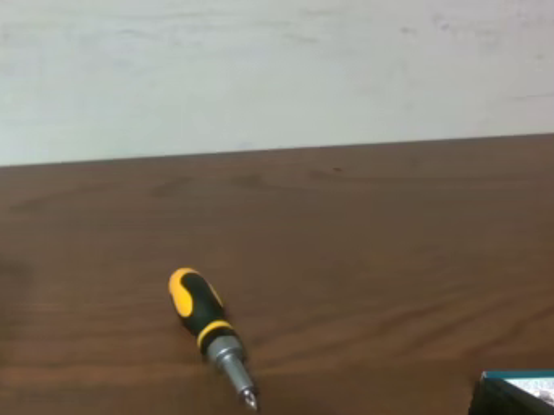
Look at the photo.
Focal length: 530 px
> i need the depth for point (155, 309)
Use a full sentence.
From where the picture was taken, point (155, 309) is about 0.368m away.
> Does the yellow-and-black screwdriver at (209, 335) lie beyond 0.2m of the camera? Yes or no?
yes
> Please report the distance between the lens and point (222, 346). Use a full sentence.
The depth at point (222, 346) is 0.315m.
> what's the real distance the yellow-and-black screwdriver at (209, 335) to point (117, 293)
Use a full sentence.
Measured in 3D, the distance from the yellow-and-black screwdriver at (209, 335) to point (117, 293) is 0.099m.
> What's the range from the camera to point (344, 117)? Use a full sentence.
The image puts point (344, 117) at a depth of 0.617m.
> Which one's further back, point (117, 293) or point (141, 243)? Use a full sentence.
Between point (117, 293) and point (141, 243), the more distant from the lens is point (141, 243).
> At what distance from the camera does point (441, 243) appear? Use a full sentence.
The depth at point (441, 243) is 0.459m.
